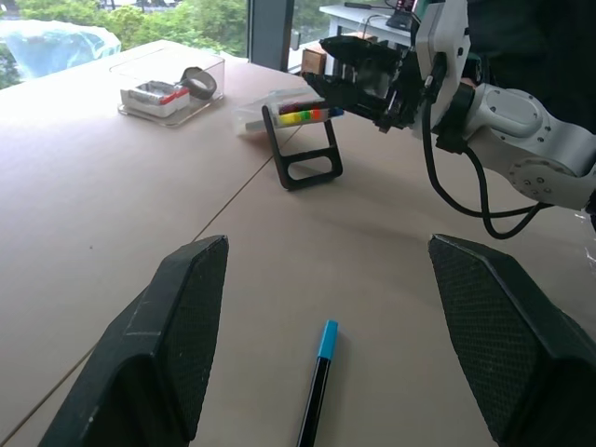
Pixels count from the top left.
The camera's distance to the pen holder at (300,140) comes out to 50.6cm.
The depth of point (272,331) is 26.7cm.
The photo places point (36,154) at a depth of 39.6cm.
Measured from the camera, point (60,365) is 22.7cm away.
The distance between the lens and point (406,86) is 29.5cm.
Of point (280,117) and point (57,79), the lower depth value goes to point (280,117).
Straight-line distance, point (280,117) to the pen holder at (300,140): 11.2cm.
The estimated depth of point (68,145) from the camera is 41.8cm.
